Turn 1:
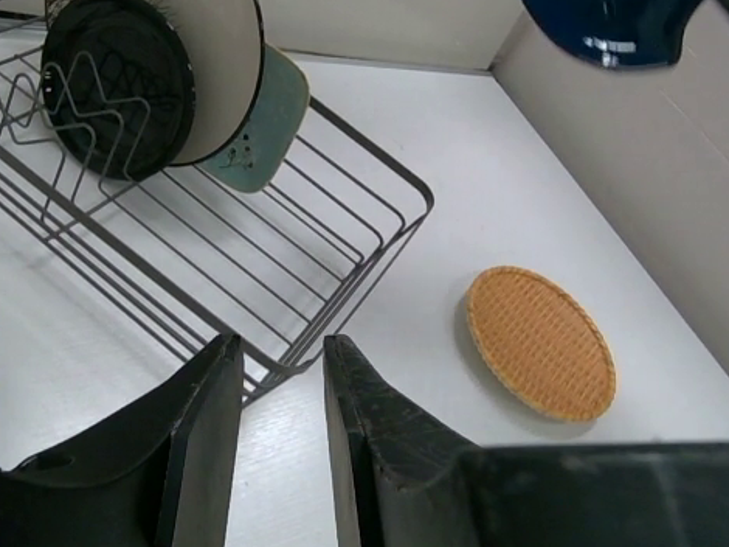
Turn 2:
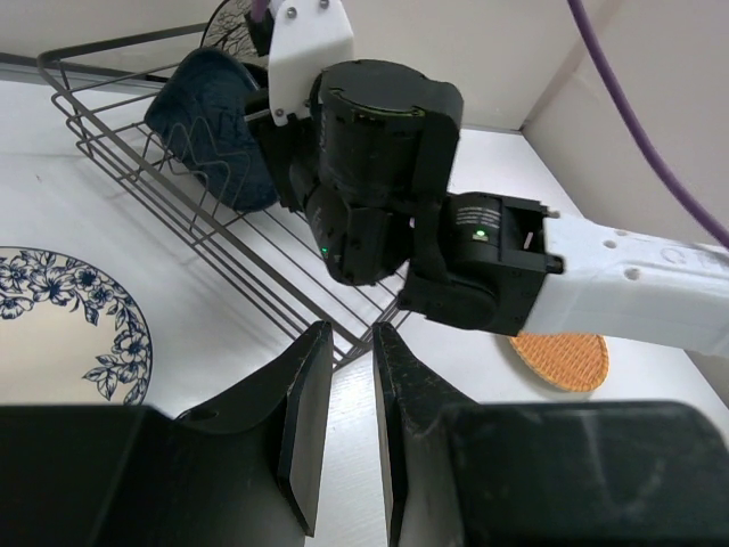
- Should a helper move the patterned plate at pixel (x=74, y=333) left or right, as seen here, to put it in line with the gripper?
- right
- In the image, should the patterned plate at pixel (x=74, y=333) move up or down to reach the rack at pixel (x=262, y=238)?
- up
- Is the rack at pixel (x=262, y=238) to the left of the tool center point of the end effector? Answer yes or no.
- yes
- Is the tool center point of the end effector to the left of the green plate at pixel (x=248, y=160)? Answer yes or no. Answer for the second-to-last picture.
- no
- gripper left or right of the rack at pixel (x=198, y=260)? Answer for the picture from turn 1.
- right
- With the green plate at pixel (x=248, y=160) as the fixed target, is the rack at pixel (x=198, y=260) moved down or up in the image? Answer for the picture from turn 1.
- up
